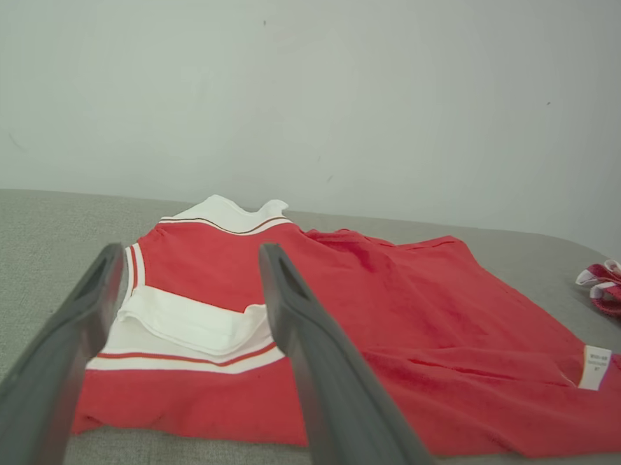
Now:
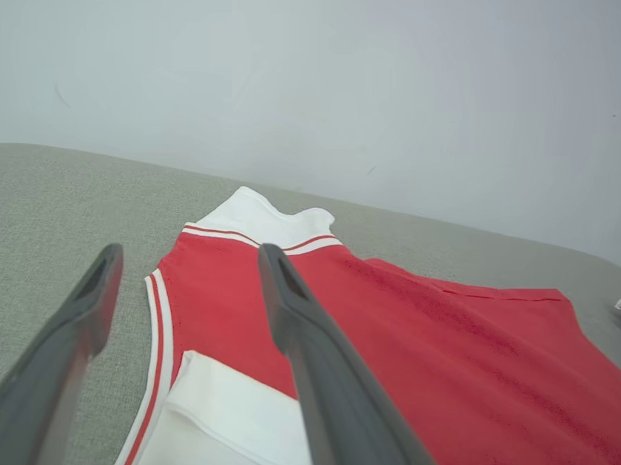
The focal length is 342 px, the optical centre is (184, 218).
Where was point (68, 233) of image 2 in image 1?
[13, 273]
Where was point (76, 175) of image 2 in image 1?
[26, 214]
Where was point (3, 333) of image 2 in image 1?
out of view
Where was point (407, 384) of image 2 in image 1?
hidden
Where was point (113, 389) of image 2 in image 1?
hidden
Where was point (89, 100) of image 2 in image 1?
[42, 140]
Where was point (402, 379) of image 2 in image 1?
hidden
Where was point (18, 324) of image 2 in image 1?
out of view
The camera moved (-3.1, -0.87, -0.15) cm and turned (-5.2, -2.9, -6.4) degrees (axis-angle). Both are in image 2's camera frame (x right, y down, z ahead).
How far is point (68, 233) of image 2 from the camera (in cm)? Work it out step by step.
In image 1: (13, 273)
Lens distortion: small
With the camera's turn undone = (13, 273) rotated by (5.2, 2.9, 6.4) degrees = (32, 223)
Parallax in x = 32 − 68 = -36 px
Pixels from centre = 32 − 184 = -152 px
Depth = (focal length × move right − pixels from centre × move ahead) ÷ parallax = (342 × (-3.1) − (-152) × (-0.15)) ÷ (-36) = (-1060.2 − 22.8) ÷ (-36) = -1083 ÷ (-36) = 30.1 cm
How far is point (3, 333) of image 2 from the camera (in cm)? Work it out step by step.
In image 1: out of view, so can't triangulate
Depth ≈ 21.4 cm
